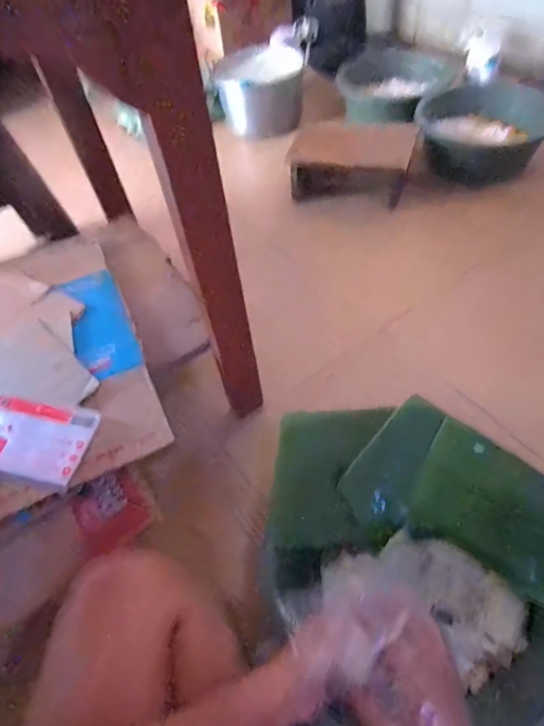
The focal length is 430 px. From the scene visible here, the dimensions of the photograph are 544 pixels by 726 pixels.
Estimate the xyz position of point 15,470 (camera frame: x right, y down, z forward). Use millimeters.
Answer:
(-301, 127, 499)

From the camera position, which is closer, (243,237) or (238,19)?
(243,237)

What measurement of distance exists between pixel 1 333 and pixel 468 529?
726 mm

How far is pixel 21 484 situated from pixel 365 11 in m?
2.00

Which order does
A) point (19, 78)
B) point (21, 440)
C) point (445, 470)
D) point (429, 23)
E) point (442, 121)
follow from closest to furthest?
point (21, 440) → point (445, 470) → point (19, 78) → point (442, 121) → point (429, 23)

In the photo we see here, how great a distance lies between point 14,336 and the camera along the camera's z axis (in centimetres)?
64.5

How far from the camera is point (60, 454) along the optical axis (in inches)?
19.90

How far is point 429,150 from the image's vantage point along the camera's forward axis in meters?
1.24

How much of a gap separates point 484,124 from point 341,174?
44.9 centimetres

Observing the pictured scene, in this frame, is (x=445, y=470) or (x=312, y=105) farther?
(x=312, y=105)

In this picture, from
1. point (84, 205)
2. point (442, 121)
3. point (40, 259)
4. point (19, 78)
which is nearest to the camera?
point (40, 259)

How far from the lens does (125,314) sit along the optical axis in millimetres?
675

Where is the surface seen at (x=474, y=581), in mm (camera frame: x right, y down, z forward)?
(259, 280, 543)

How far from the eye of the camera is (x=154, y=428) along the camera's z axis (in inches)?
21.36

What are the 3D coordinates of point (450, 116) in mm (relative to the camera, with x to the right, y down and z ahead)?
(494, -682, 1176)

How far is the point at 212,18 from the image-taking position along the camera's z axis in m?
1.50

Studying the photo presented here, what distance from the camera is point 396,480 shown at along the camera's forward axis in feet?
1.91

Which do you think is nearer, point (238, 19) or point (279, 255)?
point (279, 255)

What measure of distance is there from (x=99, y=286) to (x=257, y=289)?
1.163 feet

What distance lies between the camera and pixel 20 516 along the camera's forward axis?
1.639ft

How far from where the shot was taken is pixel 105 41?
0.86 meters

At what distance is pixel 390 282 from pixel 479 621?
0.84 meters

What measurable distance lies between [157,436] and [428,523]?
1.260ft
